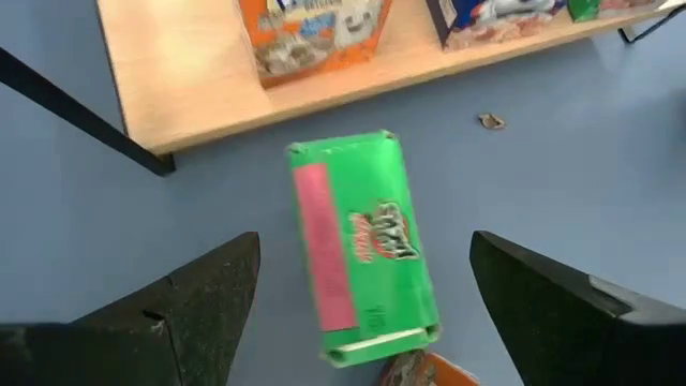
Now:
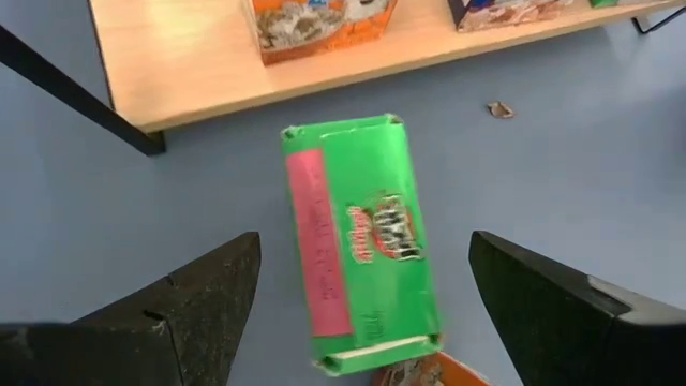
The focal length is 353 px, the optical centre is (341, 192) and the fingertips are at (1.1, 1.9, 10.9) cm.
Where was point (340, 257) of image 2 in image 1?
[344, 259]
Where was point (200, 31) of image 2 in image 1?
[205, 62]
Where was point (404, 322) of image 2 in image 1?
[403, 315]
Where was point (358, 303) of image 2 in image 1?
[361, 299]
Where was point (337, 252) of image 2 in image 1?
[341, 254]
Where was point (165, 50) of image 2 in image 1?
[174, 81]
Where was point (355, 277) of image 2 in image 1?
[358, 275]
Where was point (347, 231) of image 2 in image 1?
[350, 235]
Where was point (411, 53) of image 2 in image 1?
[400, 72]
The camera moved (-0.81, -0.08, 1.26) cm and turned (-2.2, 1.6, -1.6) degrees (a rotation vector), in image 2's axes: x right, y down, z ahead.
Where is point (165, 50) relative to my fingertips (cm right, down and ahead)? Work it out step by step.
In image 1: (174, 81)
Lens distortion: small
Without the rotation = (174, 81) rotated by (2.2, -1.6, 1.6) degrees = (163, 59)
Shift in y = 59 - 50 = 9 px, too small to triangulate
Estimated depth: about 19.7 cm
Right of the camera = (x - centre x) * depth / focal length = (165 - 341) * 19.7 / 353 = -9.8 cm
Down from the camera = (y - centre y) * depth / focal length = (50 - 192) * 19.7 / 353 = -7.9 cm
Offset = (right, down, depth) - fingertips = (-9.8, -7.9, 19.7) - (1.1, 1.9, 10.9) = (-10.9, -9.8, 8.8) cm
Between the fingers? no
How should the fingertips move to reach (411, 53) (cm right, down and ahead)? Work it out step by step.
In image 1: (400, 72)
Lens distortion: small
Without the rotation = (400, 72) rotated by (2.2, -1.6, 1.6) degrees = (394, 59)
Shift in x = 394 - 411 = -17 px
Pixels from centre = 394 - 341 = 53 px
Depth = (focal length * move right - pixels from centre * move ahead) / shift = (353 * (-0.81) - 53 * 1.26) / (-17) = (-285.93 - 66.78) / (-17) = -352.71 / (-17) = 20.7 cm
Right of the camera = (x - centre x) * depth / focal length = (411 - 341) * 20.7 / 353 = 4.1 cm
Down from the camera = (y - centre y) * depth / focal length = (53 - 192) * 20.7 / 353 = -8.2 cm
Offset = (right, down, depth) - fingertips = (4.1, -8.2, 20.7) - (1.1, 1.9, 10.9) = (3.0, -10.1, 9.8) cm
Between the fingers? no
